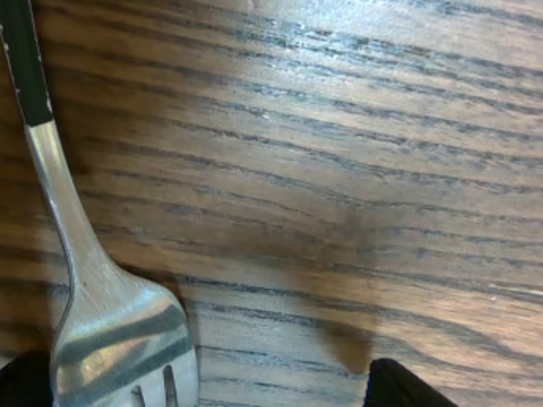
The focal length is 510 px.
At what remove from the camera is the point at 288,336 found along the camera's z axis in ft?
0.323

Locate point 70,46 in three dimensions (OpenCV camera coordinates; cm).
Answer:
(-2.9, -2.3, 7.2)

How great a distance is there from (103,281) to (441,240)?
60 millimetres

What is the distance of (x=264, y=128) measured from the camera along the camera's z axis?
0.082 metres

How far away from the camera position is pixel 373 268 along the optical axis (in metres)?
0.096

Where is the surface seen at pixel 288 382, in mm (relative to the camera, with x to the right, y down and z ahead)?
(3, 35, 103)

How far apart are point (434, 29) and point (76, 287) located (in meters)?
0.072

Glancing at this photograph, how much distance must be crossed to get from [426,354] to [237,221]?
0.160ft

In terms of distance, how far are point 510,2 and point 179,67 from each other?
5.1 cm

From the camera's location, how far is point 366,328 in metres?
0.101

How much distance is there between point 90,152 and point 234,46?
0.028m

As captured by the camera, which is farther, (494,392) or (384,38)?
(494,392)

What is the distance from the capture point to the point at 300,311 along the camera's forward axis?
3.81 inches

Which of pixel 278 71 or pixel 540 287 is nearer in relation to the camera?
pixel 278 71

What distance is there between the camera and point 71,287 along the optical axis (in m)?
0.086

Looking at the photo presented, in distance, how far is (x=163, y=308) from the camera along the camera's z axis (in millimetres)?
90

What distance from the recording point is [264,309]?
9.5cm

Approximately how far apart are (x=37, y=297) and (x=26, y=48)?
4.3 cm

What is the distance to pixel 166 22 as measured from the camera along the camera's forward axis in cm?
7.3

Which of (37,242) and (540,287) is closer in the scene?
(37,242)

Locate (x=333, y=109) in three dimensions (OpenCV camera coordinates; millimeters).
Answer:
(10, -15, 82)
